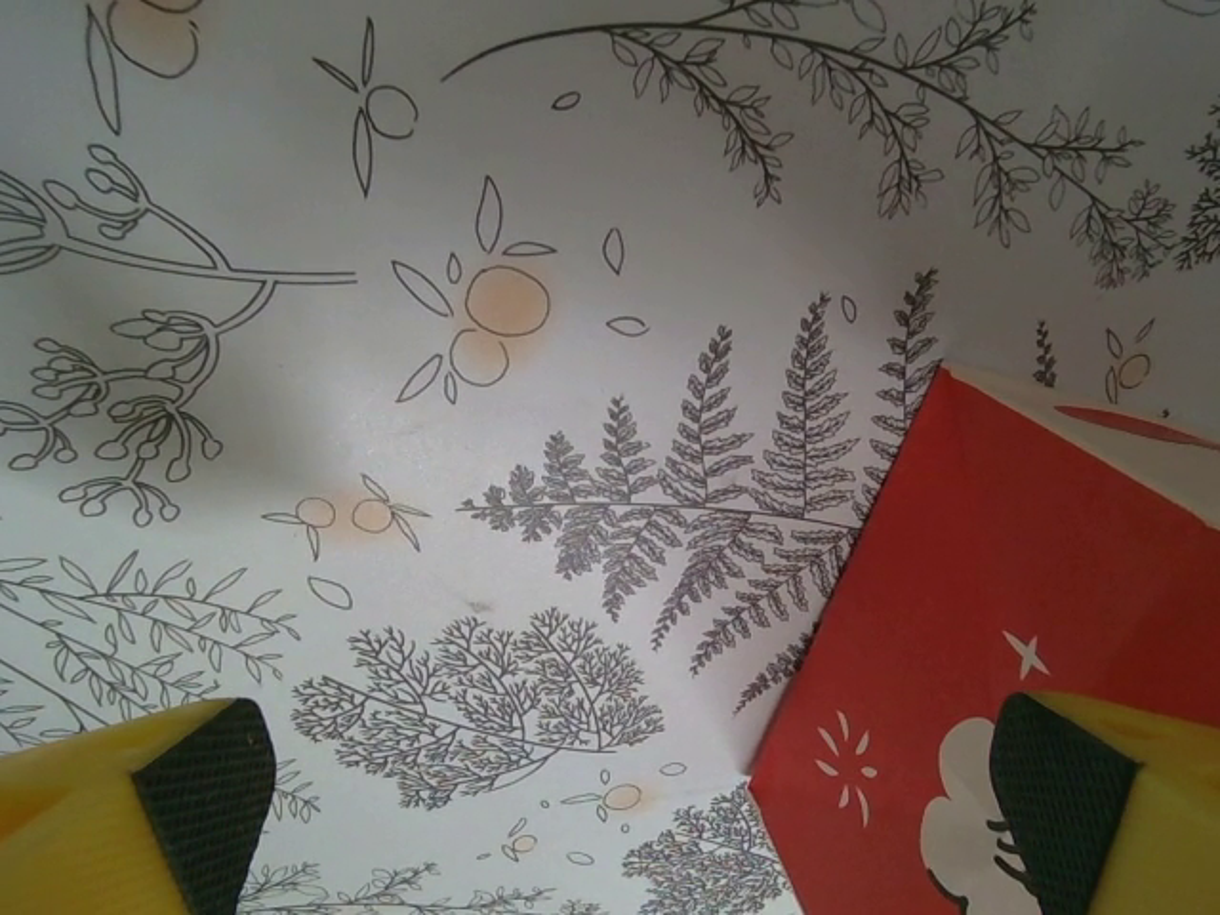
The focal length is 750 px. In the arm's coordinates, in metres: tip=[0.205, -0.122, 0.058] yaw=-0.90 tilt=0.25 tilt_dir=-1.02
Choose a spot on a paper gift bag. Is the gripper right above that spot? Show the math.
Paper gift bag: pixel (1039, 548)
Going straight down, the gripper lands at: (561, 527)
Offset right in the image ≈ 0.068 m
Offset up in the image ≈ 0.007 m (measured in the arm's xy plane; from this camera angle, the point appears below the landing spot)
Image right, in the arm's axes = (cos(yaw), sin(yaw)) = (cos(-0.90), sin(-0.90)) = (0.622, -0.783)
Image up, in the arm's axes = (-sin(yaw), cos(yaw)) = (0.783, 0.622)
Move = offset right × image right + offset up × image up = 0.068 × (0.622, -0.783) + 0.007 × (0.783, 0.622) = (0.048, -0.049) m
New position = tip + move = (0.205, -0.122) + (0.048, -0.049) = (0.253, -0.171) m
Distance to move = √(0.048² + (-0.049)²) = 0.069 m
Lined up (within 0.02 m)? 0.069 ≥ 0.02, so no
